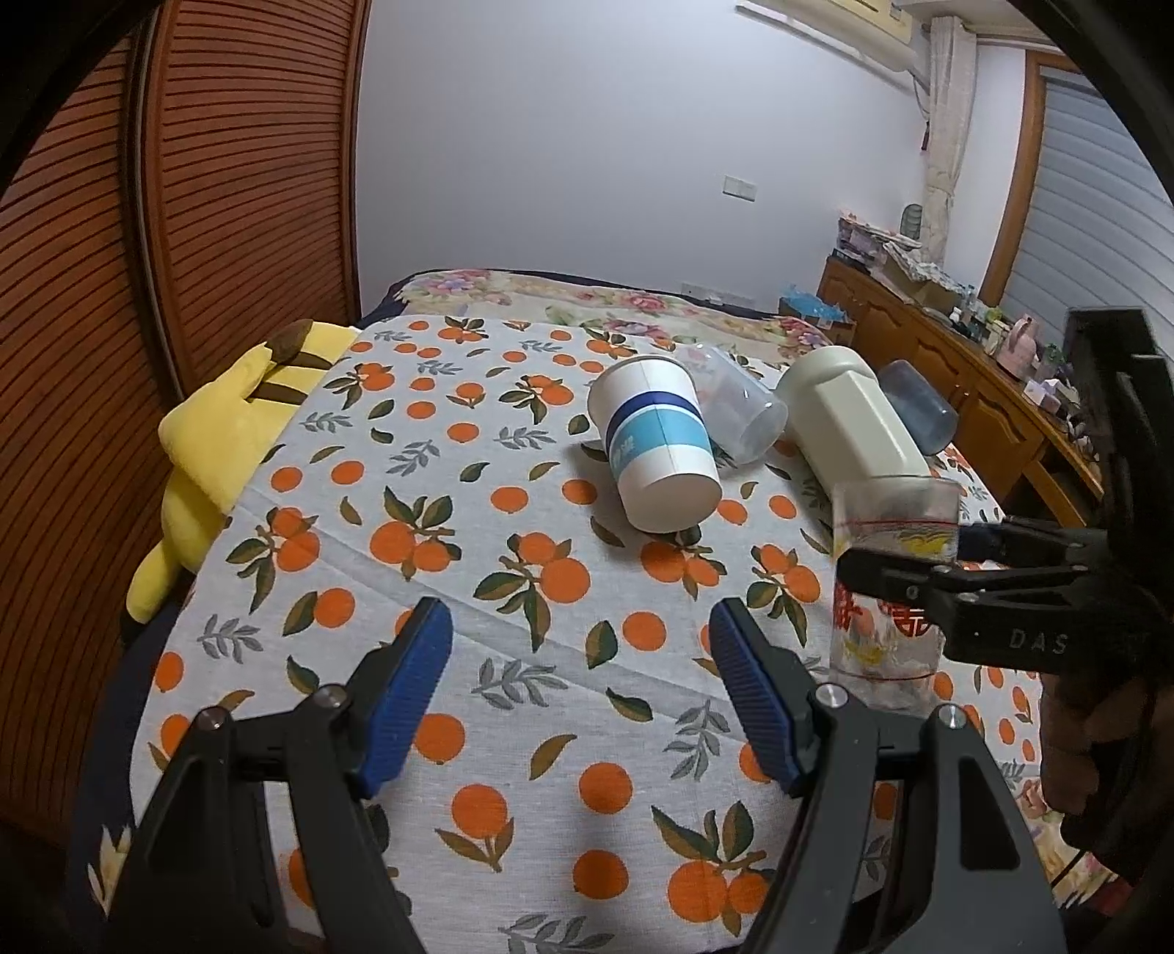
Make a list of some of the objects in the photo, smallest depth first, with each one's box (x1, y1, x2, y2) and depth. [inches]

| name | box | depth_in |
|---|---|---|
| clear plastic cup | [830, 476, 960, 715] | 5.8 |
| white blue paper cup | [588, 355, 722, 534] | 9.4 |
| white plastic bottle | [775, 346, 930, 495] | 10.4 |
| clear plastic cup | [674, 345, 788, 465] | 11.3 |
| yellow plush toy | [126, 320, 358, 625] | 13.5 |
| clear plastic cup | [878, 360, 958, 456] | 14.2 |

